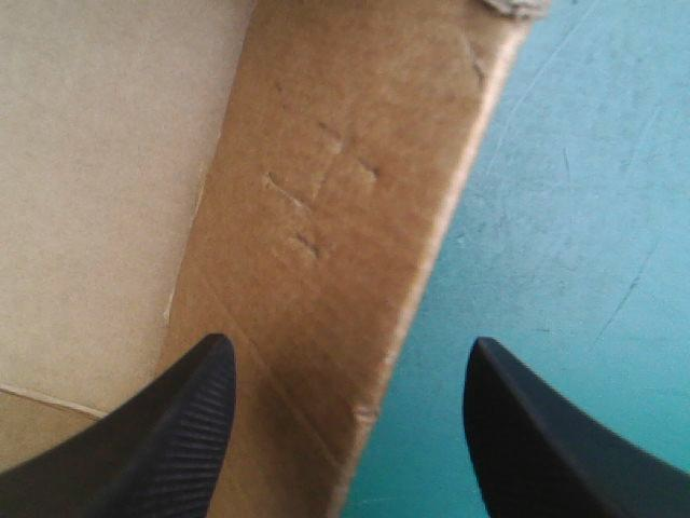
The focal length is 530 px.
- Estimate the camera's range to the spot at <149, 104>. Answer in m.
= 0.184
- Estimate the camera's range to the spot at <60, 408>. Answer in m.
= 0.205
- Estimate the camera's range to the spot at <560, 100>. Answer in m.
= 0.189
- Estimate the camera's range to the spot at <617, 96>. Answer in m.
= 0.189
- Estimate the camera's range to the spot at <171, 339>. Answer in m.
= 0.192
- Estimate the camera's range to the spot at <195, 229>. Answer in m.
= 0.188
